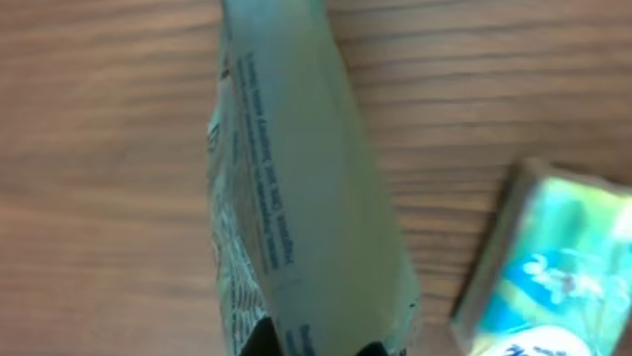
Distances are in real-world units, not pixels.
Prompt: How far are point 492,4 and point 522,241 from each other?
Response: The straight-line distance between point 492,4 and point 522,241 is 83 mm.

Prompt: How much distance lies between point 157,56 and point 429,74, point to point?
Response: The real-world distance between point 157,56 and point 429,74 is approximately 98 mm.

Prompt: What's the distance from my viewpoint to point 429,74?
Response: From where the picture was taken, point 429,74 is about 190 mm away.

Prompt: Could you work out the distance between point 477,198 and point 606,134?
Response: The Euclidean distance from point 477,198 to point 606,134 measures 53 mm.

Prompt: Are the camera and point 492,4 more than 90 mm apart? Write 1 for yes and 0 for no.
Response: 1

